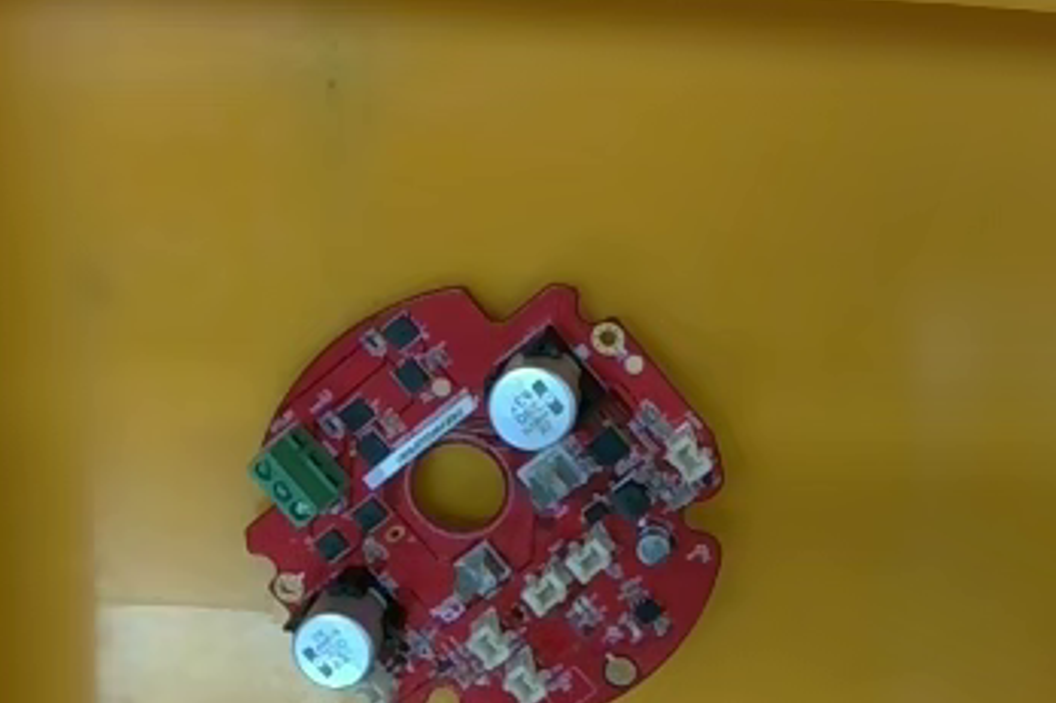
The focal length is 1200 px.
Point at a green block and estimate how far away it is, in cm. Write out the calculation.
Position in the image: (293, 473)
Edges: (272, 445), (327, 507)
Apparent size = sqrt((327 - 272)^2 + (507 - 445)^2) = 83 px
True size: about 1.6 cm
Distance = focal length * true size / apparent size = 1200 * 1.6 / 83 = 23.1 cm
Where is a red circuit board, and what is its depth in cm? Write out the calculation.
Position in the image: (622, 491)
Edges: (311, 365), (678, 647)
Apparent size = sqrt((678 - 311)^2 + (647 - 365)^2) = 463 px
True size: about 9.3 cm
Distance = focal length * true size / apparent size = 1200 * 9.3 / 463 = 24.1 cm
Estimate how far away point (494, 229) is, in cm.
22.6
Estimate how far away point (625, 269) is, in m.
0.229
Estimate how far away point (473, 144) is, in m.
0.220
